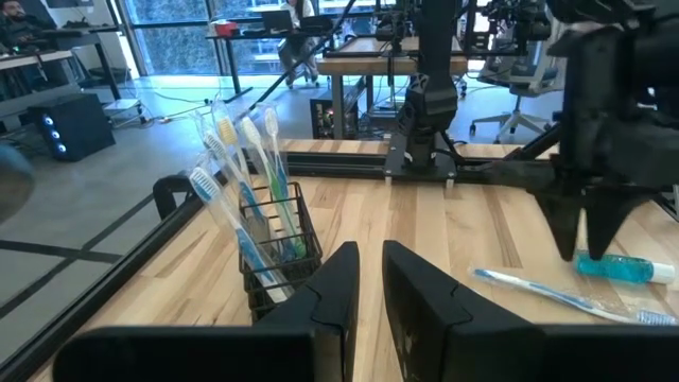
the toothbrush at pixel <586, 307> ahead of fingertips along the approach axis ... 0.20 metres
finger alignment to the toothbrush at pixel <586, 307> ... right: 0.25 metres, then down: 0.18 metres
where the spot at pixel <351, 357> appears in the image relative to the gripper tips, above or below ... below
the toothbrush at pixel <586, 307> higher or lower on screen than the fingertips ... lower
